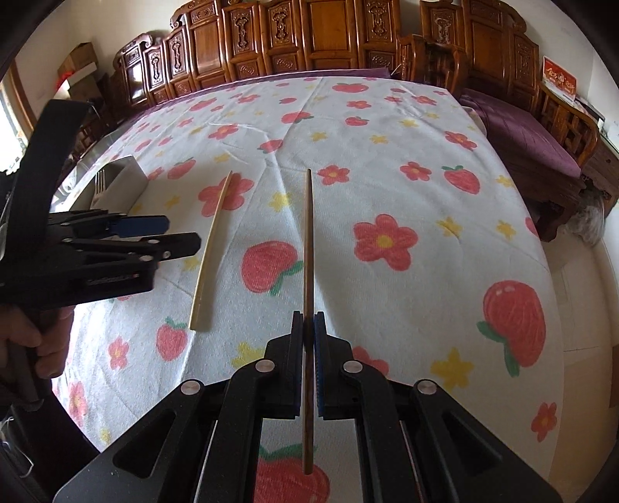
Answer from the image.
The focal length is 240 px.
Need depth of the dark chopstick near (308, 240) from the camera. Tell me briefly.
Estimated at 156 millimeters.
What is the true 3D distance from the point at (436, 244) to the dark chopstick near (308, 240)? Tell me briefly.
approx 114 millimeters
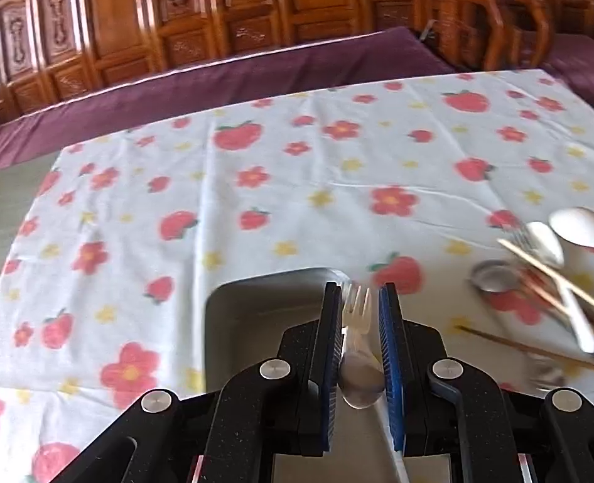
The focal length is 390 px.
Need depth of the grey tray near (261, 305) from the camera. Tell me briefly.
Estimated at 348 millimeters.
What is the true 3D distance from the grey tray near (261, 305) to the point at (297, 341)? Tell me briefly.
approx 257 millimeters
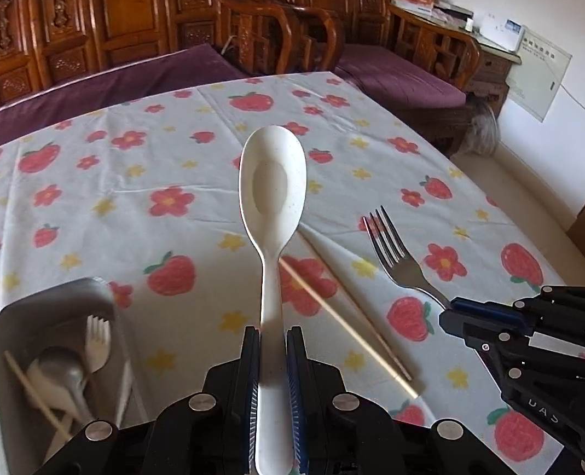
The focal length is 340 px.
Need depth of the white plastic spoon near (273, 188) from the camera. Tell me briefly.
Estimated at 177 millimeters.
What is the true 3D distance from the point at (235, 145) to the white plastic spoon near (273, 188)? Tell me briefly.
approx 325 millimeters
